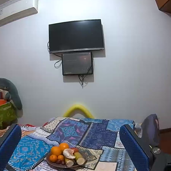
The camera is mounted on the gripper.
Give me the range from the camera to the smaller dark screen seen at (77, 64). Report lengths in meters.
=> It's about 1.480 meters away.
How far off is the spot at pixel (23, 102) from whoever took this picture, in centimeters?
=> About 165.0 centimeters from the camera.
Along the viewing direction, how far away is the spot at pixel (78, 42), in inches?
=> Its depth is about 57.5 inches.
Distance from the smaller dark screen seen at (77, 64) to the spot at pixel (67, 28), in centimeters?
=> Around 51.7 centimeters.
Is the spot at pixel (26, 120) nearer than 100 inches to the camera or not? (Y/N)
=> Y
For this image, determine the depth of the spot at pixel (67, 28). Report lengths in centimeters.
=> It's 145.2 centimeters away.
